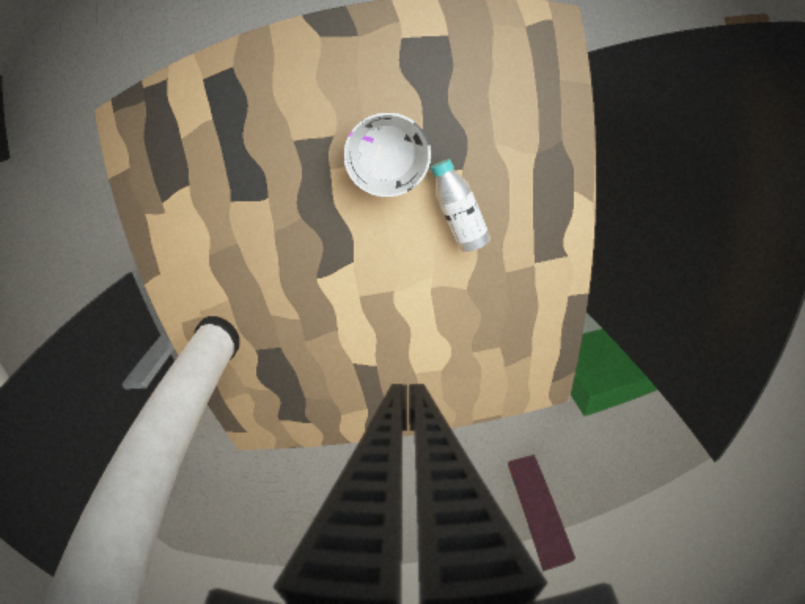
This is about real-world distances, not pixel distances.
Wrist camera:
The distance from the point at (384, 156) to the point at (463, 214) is 5.3 inches.
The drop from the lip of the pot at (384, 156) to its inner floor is 2.3 inches.
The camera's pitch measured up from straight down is 28°.
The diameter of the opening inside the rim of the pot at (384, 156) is 3.9 inches.
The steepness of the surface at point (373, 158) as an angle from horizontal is 0°.
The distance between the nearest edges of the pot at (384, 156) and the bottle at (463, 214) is 0.6 inches.
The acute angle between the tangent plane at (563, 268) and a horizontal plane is 0°.
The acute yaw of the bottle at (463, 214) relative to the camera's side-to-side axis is 64°.
